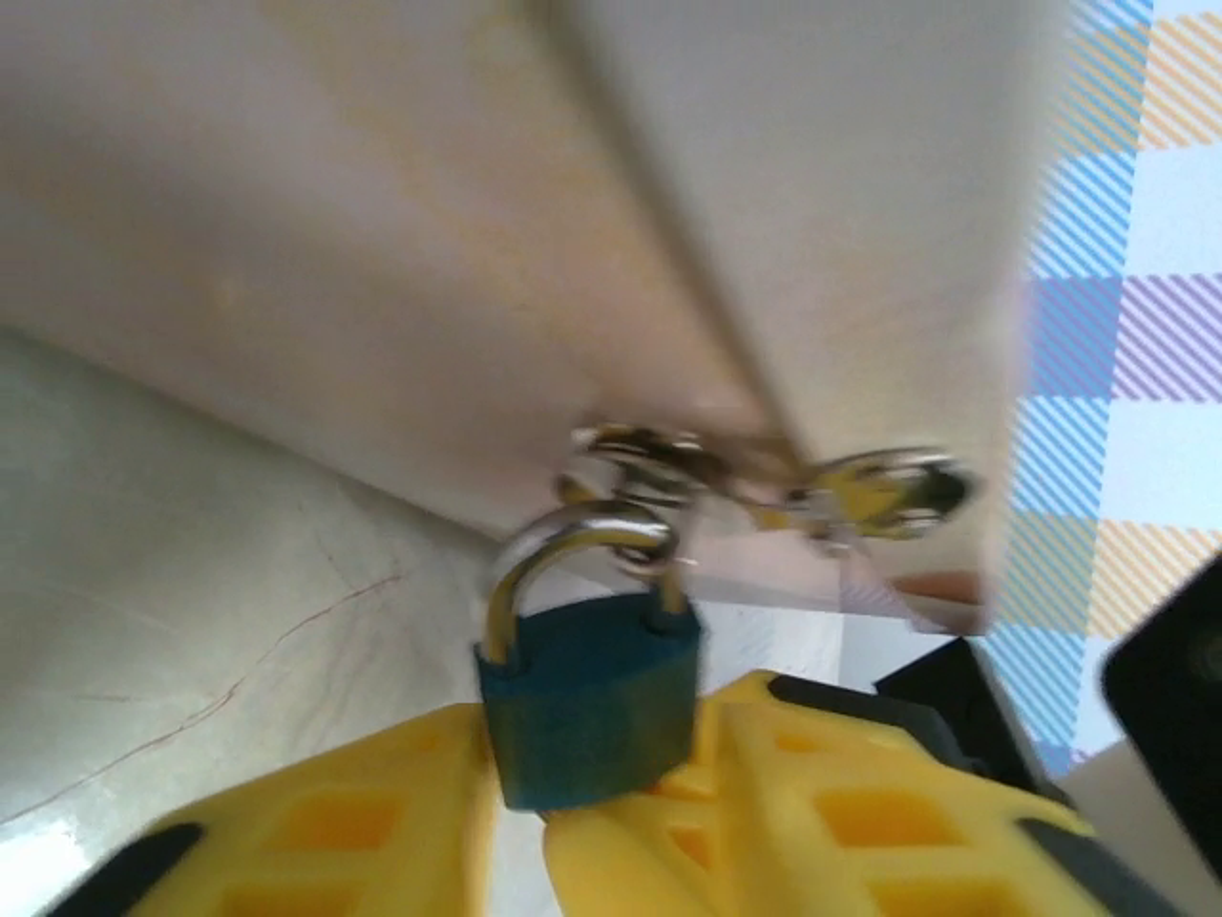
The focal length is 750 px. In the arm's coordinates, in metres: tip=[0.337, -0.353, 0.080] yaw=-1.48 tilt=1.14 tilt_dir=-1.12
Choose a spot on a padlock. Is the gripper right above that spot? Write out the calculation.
Padlock: at (583, 698)
Spot straight below the gripper: (278, 665)
Gap right in the image ≈ -0.010 m (as if seen from straight overhead; perspective puts the point's pixel right of the landing spot)
Gap up in the image ≈ 0.011 m (as if seen from straight overhead; perspective puts the point's pixel below the landing spot)
Image right, in the arm's axes = (cos(yaw), sin(yaw)) = (cos(-1.48), sin(-1.48)) = (0.091, -0.996)
Image up, in the arm's axes = (-sin(yaw), cos(yaw)) = (0.996, 0.091)
Move = gap right × image right + gap up × image up = -0.010 × (0.091, -0.996) + 0.011 × (0.996, 0.091) = (0.010, 0.011) m
Goal = tip + move = (0.337, -0.353) + (0.010, 0.011) = (0.347, -0.342) m
Distance to move = √(0.010² + 0.011²) = 0.015 m
Lined up (within 0.02 m)? 0.015 < 0.02, so yes
